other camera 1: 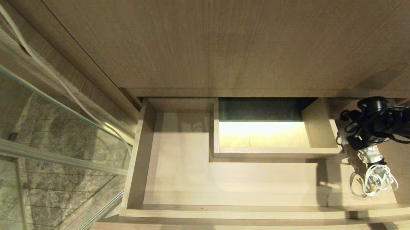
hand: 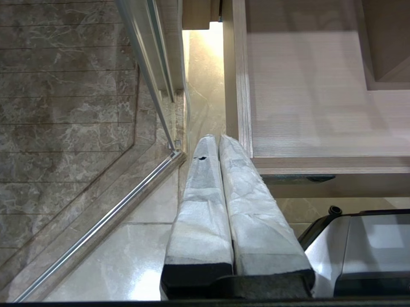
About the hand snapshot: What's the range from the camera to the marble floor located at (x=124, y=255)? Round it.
60 cm.
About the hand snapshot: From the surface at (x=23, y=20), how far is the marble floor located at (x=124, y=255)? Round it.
69 cm.
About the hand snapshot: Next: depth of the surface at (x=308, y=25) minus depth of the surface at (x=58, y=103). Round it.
-19 cm.
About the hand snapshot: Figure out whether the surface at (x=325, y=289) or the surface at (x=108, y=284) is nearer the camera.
The surface at (x=325, y=289).
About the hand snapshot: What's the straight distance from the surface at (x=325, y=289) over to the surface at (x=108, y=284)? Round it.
43 cm.
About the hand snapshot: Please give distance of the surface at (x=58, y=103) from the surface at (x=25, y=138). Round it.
12 cm.
